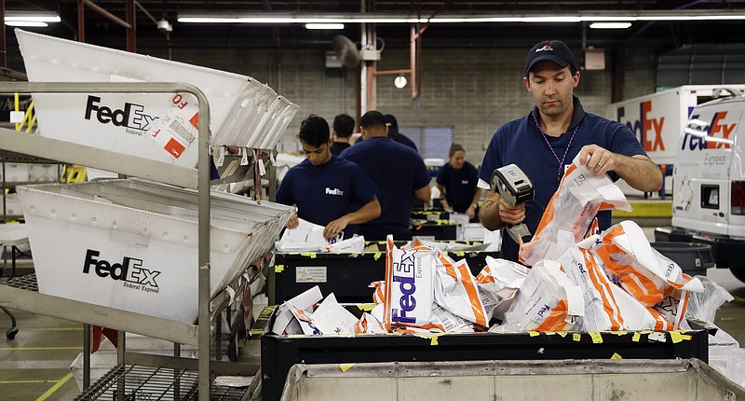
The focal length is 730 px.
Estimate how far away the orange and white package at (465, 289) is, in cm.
188.4
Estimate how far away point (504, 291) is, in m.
1.965
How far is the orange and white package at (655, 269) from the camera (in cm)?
183.4
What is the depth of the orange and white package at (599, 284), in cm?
180.8
